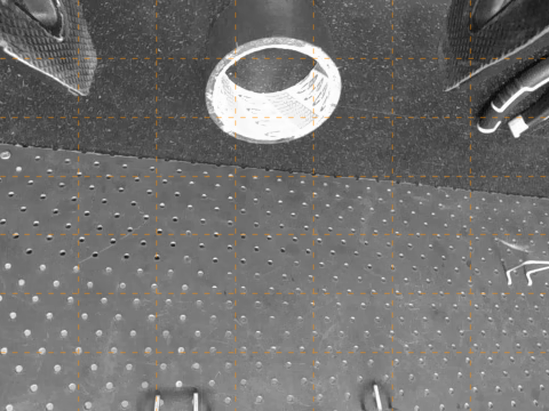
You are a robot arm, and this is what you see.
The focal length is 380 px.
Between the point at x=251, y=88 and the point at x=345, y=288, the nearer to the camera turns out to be the point at x=251, y=88.
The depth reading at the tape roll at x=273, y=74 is 290 millimetres.
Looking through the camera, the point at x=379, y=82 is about 306 millimetres away.
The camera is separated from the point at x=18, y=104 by 298 millimetres.
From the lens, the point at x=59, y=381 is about 271 millimetres away.
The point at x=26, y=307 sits 285 millimetres from the camera.
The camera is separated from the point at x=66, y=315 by 290 millimetres.
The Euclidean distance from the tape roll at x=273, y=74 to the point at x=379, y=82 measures 89 millimetres.
